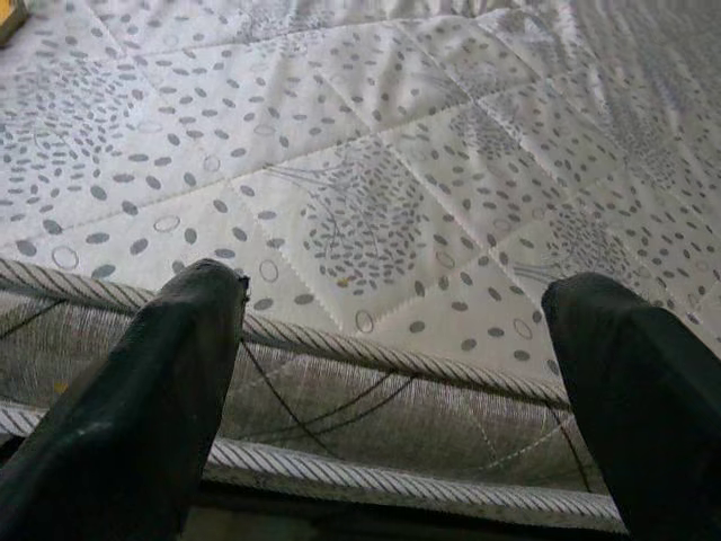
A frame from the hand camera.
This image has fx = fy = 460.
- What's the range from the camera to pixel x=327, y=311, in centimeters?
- about 20.8 cm
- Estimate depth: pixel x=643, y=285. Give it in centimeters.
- about 29.1 cm
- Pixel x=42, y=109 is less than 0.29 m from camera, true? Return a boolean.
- true
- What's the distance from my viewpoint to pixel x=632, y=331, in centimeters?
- about 7.1 cm
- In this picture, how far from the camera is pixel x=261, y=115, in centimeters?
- about 26.3 cm
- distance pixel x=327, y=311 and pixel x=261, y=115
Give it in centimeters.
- about 12.7 cm
